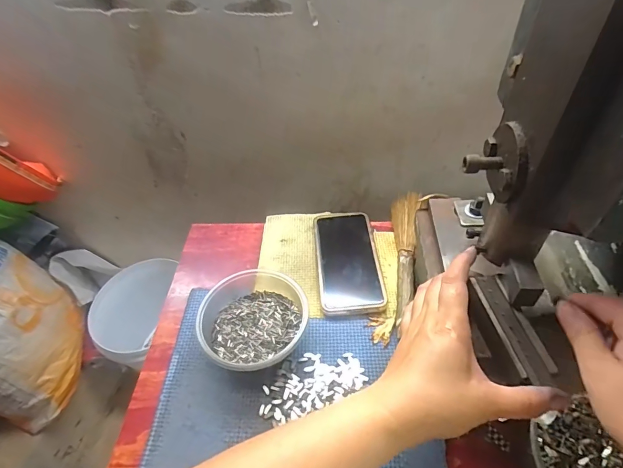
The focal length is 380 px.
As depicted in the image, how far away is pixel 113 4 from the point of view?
1.820 feet

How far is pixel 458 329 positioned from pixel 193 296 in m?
0.32

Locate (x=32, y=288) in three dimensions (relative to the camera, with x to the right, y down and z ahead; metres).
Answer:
(-0.647, 0.126, 0.876)

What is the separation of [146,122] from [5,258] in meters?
0.46

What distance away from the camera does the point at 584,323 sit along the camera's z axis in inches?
10.32

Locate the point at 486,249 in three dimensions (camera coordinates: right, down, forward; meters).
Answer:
(0.153, 0.014, 0.330)

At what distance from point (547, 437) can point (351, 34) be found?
50.2 centimetres

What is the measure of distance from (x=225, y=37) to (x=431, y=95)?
31.3 centimetres

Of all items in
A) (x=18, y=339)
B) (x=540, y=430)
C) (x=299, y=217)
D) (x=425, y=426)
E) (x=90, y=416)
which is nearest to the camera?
(x=425, y=426)

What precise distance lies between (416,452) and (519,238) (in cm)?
20.6

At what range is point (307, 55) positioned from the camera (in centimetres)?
54.9

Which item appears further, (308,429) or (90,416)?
(90,416)

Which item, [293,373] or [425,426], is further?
[293,373]

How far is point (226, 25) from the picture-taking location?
0.54m

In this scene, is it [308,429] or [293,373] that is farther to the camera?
[293,373]

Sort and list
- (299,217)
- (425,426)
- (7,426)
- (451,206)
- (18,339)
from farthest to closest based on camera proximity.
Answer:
(7,426) > (18,339) > (299,217) > (451,206) > (425,426)

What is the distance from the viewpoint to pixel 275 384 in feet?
1.26

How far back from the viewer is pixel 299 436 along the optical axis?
0.832 feet

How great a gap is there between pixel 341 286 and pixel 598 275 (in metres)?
0.25

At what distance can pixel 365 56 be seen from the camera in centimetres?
52.5

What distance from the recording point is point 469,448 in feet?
1.12

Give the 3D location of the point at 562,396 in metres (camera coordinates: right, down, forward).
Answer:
(0.169, 0.109, 0.255)

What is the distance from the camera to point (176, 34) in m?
0.57
